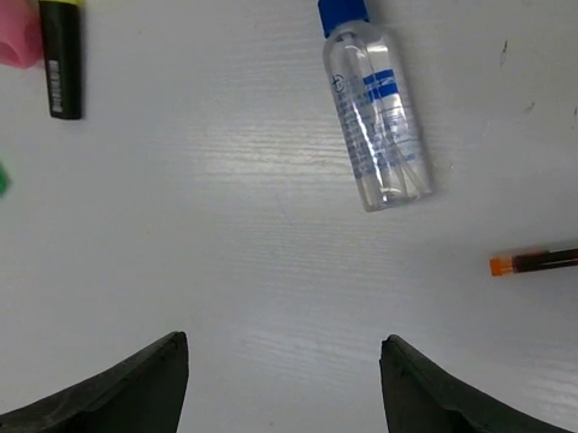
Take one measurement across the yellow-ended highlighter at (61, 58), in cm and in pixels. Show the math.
Physical span: about 2.4 cm
Edges: (45, 59), (82, 58)
Apparent span = sqrt((82 - 45)^2 + (59 - 58)^2) = 37 px
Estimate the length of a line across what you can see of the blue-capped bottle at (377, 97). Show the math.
Physical span: about 3.5 cm
Edges: (337, 108), (406, 90)
Apparent span = sqrt((406 - 337)^2 + (108 - 90)^2) = 71 px
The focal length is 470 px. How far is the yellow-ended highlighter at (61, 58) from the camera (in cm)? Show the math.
Distance = focal length * physical span / apparent span = 470 * 2.4 / 37 = 30.5 cm
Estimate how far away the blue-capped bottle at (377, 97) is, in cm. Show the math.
Distance = focal length * physical span / apparent span = 470 * 3.5 / 71 = 23.2 cm
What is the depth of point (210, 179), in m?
0.303
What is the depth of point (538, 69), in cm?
21.5
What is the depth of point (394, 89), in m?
0.228
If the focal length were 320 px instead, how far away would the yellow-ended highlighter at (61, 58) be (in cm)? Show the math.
Distance = focal length * physical span / apparent span = 320 * 2.4 / 37 = 20.8 cm
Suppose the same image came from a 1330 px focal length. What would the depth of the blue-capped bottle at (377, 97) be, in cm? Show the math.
Distance = focal length * physical span / apparent span = 1330 * 3.5 / 71 = 65.6 cm
